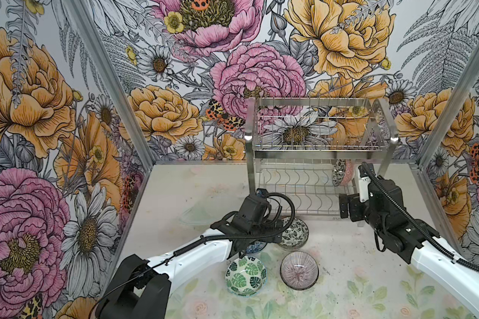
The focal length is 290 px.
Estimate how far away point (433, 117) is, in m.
1.115
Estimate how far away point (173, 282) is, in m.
0.475
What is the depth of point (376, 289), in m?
0.888
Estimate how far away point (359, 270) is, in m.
0.924
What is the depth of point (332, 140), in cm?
118.6
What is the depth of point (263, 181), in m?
1.137
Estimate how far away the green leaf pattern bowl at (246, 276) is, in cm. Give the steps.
Actual size ≈ 12.5 cm
Endpoints: (225, 276), (267, 276)
Size in the image = 267 - 225 = 42 px
Distance from the camera = focal length · actual size / size in the image = 290 · 12.5 / 42 = 86.3 cm
